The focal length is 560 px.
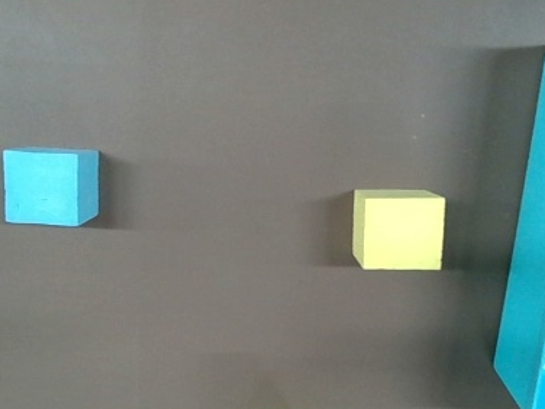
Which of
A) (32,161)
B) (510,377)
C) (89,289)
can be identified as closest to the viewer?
(32,161)

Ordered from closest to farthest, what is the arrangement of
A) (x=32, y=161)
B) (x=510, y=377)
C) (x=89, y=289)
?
(x=32, y=161)
(x=510, y=377)
(x=89, y=289)

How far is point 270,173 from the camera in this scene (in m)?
0.510

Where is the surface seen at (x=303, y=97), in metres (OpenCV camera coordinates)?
(0.027, -0.092, 0.502)

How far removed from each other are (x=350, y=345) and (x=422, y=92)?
0.240 m

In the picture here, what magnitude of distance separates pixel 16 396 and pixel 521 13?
0.585 metres

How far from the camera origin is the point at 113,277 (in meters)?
0.521

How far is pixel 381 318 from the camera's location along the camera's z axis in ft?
1.740

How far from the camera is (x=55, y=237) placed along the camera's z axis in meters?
0.515

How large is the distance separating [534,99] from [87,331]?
45.9 cm

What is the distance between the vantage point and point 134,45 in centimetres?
49.4

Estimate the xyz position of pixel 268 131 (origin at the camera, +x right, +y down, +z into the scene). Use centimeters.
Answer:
(-0.4, -6.4, 50.5)

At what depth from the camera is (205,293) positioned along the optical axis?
524 millimetres

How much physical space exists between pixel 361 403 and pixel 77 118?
0.381 metres

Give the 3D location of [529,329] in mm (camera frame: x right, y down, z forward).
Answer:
(211, 103, 462)

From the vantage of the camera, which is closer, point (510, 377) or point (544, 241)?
point (544, 241)

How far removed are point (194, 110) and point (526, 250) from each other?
312 millimetres

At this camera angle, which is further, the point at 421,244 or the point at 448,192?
the point at 448,192

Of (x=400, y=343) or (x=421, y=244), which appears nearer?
(x=421, y=244)

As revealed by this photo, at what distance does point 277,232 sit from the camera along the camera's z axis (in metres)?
0.518

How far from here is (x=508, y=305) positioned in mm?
518

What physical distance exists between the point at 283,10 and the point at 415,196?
192 mm

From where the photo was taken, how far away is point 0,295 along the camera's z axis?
52.1 centimetres
